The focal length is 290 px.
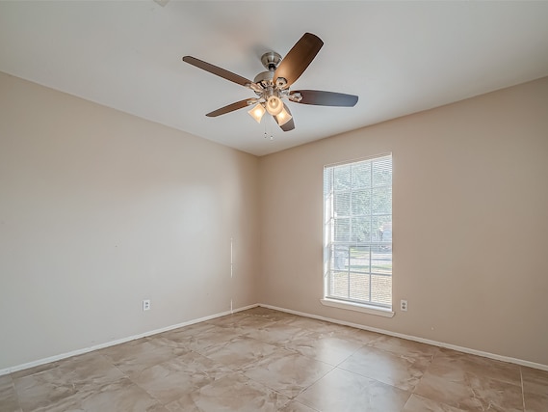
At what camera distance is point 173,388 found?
222cm

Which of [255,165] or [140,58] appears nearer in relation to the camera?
[140,58]

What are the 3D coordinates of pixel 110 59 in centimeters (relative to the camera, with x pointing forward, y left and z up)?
(230, 134, 119)

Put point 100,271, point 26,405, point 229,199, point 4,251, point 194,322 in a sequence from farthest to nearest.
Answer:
point 229,199
point 194,322
point 100,271
point 4,251
point 26,405

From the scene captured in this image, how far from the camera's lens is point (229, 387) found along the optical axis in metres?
2.25

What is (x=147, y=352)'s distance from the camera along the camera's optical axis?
9.43 ft

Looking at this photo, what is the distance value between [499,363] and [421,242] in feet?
4.13

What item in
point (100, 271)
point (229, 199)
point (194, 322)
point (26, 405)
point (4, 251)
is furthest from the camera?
point (229, 199)

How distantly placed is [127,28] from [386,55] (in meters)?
1.94

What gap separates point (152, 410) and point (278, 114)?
2341 mm

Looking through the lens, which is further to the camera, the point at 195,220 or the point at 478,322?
the point at 195,220

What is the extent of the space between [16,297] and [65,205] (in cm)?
90

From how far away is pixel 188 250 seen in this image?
3.87 m

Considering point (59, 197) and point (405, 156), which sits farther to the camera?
point (405, 156)

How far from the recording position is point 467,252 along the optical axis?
296 centimetres

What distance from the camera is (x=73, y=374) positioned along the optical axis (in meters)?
2.40

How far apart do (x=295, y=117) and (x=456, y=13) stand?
5.98ft

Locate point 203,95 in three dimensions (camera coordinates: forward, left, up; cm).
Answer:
(287, 71, 112)

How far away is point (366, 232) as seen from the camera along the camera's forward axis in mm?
3759

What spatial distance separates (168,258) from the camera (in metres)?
3.62

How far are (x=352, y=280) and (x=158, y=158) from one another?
2989mm

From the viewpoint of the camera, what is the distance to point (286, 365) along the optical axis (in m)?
2.64

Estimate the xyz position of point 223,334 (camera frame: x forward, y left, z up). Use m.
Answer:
(3.44, 0.61, -1.55)
